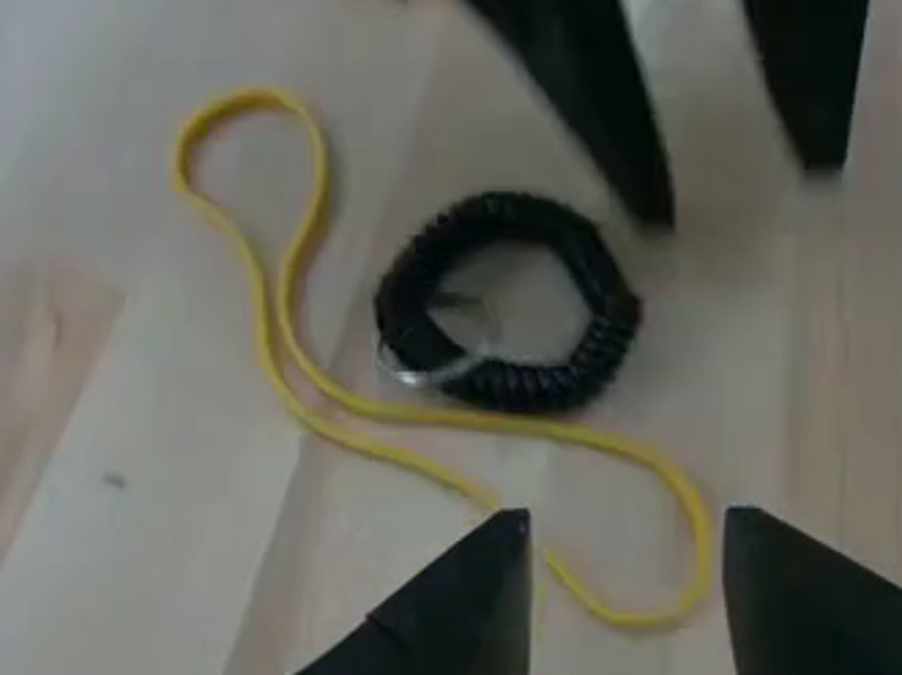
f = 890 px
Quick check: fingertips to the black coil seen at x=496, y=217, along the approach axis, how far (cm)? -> 7.8 centimetres.
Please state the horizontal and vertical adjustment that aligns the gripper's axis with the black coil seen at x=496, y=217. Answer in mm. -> Left 22 millimetres, up 27 millimetres.
